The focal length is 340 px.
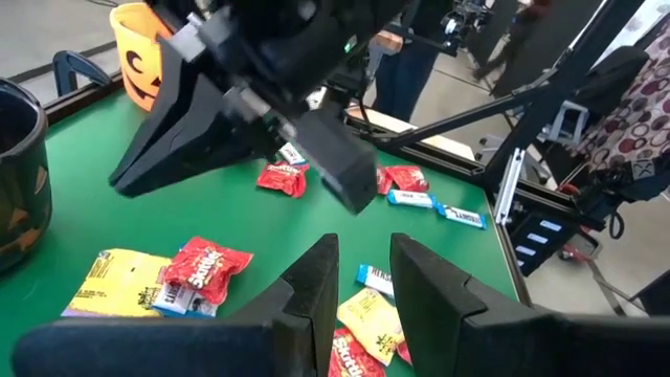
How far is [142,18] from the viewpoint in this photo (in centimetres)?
55.7

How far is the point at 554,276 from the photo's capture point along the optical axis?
81.06 inches

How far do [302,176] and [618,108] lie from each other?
10.381 ft

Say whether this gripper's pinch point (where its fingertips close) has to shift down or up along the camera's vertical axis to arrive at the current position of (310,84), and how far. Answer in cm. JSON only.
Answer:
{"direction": "up", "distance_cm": 7.4}

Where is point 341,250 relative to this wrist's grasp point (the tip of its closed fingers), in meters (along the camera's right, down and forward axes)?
(-0.004, 0.062, 0.356)

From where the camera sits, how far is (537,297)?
1871 millimetres

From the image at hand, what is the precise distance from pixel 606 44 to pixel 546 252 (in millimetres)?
461

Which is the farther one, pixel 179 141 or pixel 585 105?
pixel 585 105

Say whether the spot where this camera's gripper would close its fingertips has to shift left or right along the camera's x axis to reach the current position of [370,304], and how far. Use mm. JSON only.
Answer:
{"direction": "right", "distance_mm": 29}

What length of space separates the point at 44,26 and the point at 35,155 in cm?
299.1

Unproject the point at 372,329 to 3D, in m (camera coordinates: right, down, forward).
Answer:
(0.039, 0.153, 0.377)

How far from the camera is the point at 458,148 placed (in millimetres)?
820

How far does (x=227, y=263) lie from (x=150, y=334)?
355 millimetres

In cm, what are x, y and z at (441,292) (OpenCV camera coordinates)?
(2.1, 2.0, 6.7)

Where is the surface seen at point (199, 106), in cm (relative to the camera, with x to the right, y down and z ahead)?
(-6.5, -4.0, 15.9)

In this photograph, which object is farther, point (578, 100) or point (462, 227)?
point (578, 100)

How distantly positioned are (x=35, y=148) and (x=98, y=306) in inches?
5.85

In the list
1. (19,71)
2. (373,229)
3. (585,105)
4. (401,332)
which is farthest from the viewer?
(585,105)

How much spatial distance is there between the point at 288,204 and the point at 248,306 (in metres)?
0.443

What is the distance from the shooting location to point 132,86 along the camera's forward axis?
20.57 inches

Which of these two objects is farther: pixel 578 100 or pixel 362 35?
pixel 578 100

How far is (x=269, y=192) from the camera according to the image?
1.669ft

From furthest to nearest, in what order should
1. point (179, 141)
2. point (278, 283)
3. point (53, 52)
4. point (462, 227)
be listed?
1. point (53, 52)
2. point (462, 227)
3. point (179, 141)
4. point (278, 283)

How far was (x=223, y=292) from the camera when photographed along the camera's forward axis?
1.115 ft

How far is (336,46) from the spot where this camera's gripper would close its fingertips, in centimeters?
11.0

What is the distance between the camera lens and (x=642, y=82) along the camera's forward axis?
8.106 feet

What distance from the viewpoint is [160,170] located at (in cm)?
16.9
